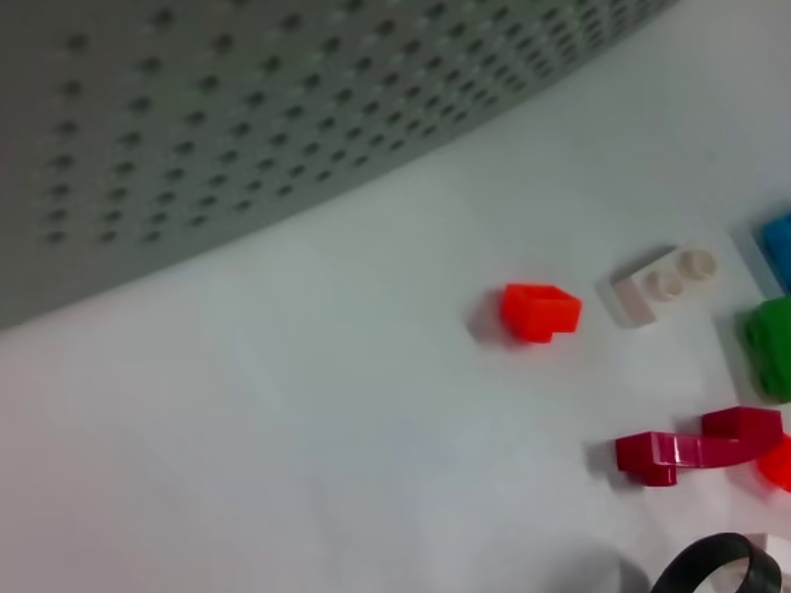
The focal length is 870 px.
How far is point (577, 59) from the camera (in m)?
0.244
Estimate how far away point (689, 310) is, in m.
0.272
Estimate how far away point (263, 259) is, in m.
0.224
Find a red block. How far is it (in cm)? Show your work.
Position in the image: (538, 313)
Opposite edges: (500, 311), (578, 316)
Size in the image = √((578 − 500)² + (316 − 311)²) = 78 px
Actual size ≈ 2.1 cm
Depth = focal length × actual size / size in the image = 870 × 2.1 / 78 = 23.4 cm
